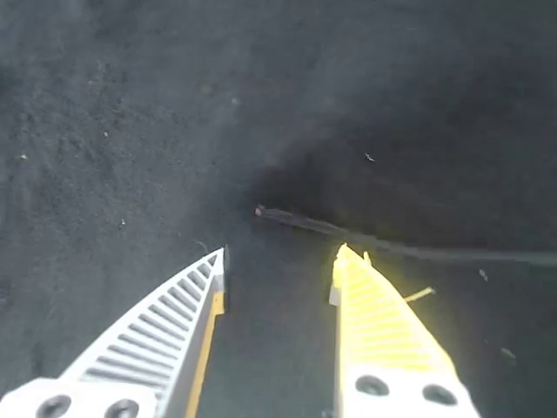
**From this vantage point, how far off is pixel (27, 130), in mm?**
128 millimeters

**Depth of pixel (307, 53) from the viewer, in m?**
0.119 meters

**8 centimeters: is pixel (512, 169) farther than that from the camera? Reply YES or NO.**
YES

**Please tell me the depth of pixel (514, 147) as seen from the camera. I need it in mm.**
131 millimeters

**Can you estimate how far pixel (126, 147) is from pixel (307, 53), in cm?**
6.5 centimeters

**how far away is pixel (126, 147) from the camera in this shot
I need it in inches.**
5.1 inches

